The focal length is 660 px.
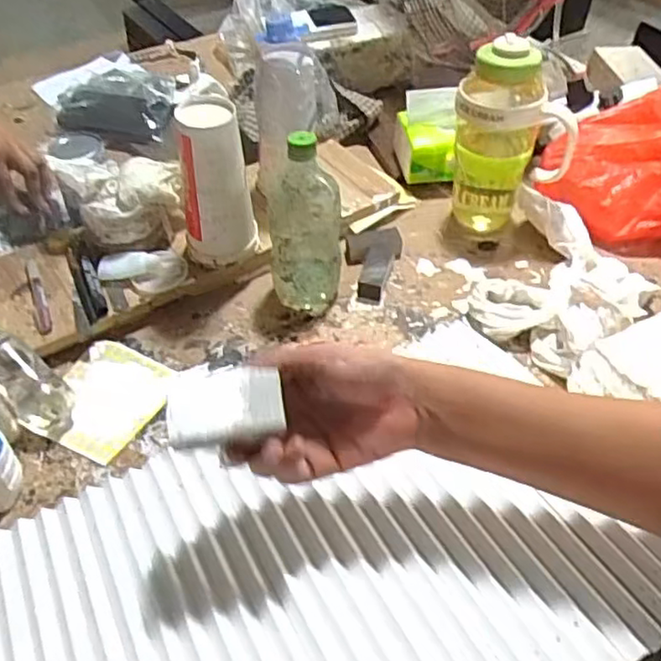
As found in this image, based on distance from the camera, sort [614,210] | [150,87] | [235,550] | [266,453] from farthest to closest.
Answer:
[150,87], [614,210], [235,550], [266,453]

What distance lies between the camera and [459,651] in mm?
395

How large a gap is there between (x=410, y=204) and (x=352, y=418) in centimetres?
50.9

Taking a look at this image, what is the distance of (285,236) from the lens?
2.264 ft

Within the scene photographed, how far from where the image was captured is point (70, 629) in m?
0.417

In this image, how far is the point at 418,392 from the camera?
0.412 metres

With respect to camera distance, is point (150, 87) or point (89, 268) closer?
point (89, 268)

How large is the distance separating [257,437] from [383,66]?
76.8cm

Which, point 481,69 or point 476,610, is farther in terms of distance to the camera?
point 481,69

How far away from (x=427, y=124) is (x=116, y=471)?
584 mm

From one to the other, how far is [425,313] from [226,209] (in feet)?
0.814

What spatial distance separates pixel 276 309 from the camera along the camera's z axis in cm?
75.3

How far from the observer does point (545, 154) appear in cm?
86.5

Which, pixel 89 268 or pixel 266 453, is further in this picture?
pixel 89 268

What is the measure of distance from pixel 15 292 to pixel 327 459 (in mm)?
467

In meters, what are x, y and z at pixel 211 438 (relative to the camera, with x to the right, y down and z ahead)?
(-0.070, 0.063, 0.389)

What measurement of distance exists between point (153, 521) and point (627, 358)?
401 millimetres

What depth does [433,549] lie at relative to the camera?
447 millimetres

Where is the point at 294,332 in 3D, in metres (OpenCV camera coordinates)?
(-0.039, 0.002, 0.726)

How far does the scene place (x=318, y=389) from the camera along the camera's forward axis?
0.421 m

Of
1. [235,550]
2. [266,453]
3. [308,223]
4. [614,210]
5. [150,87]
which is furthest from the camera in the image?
[150,87]

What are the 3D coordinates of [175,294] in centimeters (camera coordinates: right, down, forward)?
(-17.3, -4.0, 73.8)

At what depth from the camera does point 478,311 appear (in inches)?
28.18
